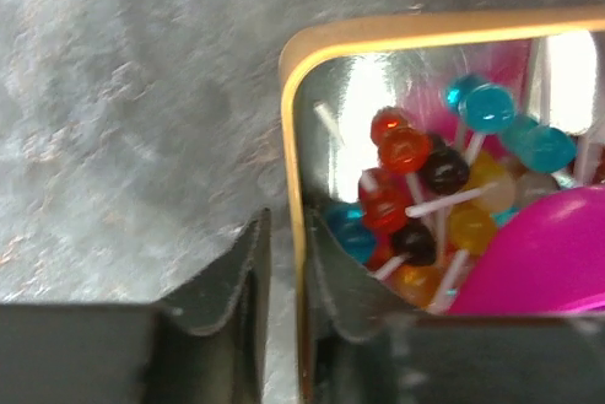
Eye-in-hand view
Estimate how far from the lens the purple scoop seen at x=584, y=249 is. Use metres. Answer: 0.092 m.
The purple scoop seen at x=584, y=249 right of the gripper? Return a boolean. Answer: True
